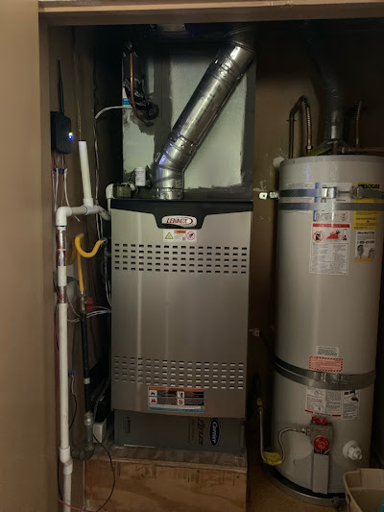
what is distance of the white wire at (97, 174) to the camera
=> The depth is 7.7 ft.
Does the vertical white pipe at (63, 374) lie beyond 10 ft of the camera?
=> No.
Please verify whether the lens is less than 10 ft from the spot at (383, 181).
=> Yes.
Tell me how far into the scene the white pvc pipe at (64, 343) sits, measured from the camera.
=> 6.2 ft.
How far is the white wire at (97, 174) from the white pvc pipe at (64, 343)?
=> About 2.6 ft apart.
